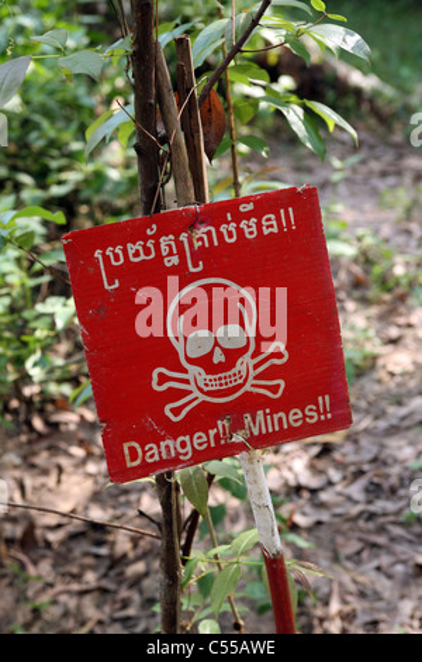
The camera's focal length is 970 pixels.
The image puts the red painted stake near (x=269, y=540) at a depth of 1.55 m.
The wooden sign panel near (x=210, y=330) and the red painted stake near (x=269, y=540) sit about 0.36 m from each other.
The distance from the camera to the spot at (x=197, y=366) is 1.46 m.
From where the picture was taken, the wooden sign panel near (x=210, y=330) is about 1.46 m away.
